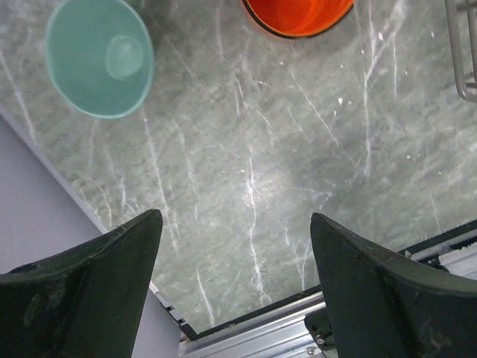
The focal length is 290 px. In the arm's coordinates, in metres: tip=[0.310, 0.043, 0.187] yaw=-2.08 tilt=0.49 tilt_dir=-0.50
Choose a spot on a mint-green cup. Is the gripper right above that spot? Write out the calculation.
Mint-green cup: at (98, 46)
Spot straight below the gripper: (243, 137)
Error right in the image ≈ -0.137 m
Error up in the image ≈ 0.091 m
Image right, in the arm's axes = (cos(yaw), sin(yaw)) = (cos(-2.08), sin(-2.08)) = (-0.487, -0.873)
Image up, in the arm's axes = (-sin(yaw), cos(yaw)) = (0.873, -0.487)
Move = error right × image right + error up × image up = -0.137 × (-0.487, -0.873) + 0.091 × (0.873, -0.487) = (0.146, 0.075) m
Goal = tip + move = (0.310, 0.043) + (0.146, 0.075) = (0.456, 0.118) m
Distance to move = √(0.146² + 0.075²) = 0.164 m
Lined up (within 0.02 m)? 0.164 ≥ 0.02, so no
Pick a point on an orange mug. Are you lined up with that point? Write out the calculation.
Orange mug: at (291, 19)
Spot straight below the gripper: (243, 137)
Error right in the image ≈ 0.045 m
Error up in the image ≈ 0.112 m
Image right, in the arm's axes = (cos(yaw), sin(yaw)) = (cos(-2.08), sin(-2.08)) = (-0.487, -0.873)
Image up, in the arm's axes = (-sin(yaw), cos(yaw)) = (0.873, -0.487)
Move = error right × image right + error up × image up = 0.045 × (-0.487, -0.873) + 0.112 × (0.873, -0.487) = (0.076, -0.094) m
Goal = tip + move = (0.310, 0.043) + (0.076, -0.094) = (0.386, -0.051) m
Distance to move = √(0.076² + (-0.094)²) = 0.121 m
Lined up (within 0.02 m)? 0.121 ≥ 0.02, so no
